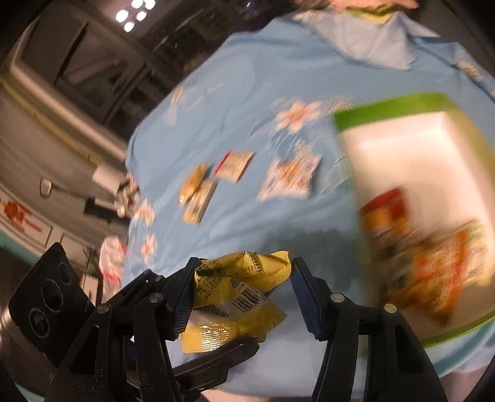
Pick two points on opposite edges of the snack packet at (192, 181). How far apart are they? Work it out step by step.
Physical span ≈ 12.0 cm
Endpoints: (179, 201), (206, 163)
Span in pixels = √((206 − 179)² + (201 − 163)²) = 47 px
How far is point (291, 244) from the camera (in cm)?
24.9
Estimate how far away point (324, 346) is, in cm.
15.7
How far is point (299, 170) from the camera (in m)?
0.27
